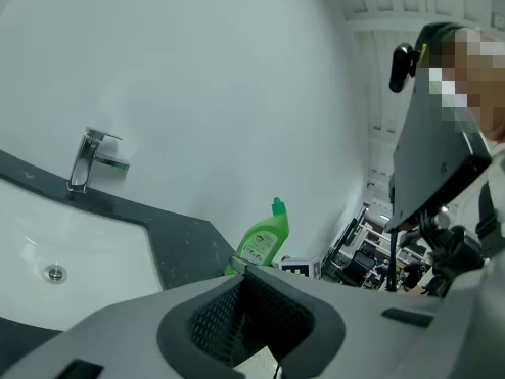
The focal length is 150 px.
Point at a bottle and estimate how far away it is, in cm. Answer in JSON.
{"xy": [262, 241], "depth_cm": 33.6}
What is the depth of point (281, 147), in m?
0.807
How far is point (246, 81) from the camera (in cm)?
53.2
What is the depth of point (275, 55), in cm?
55.0
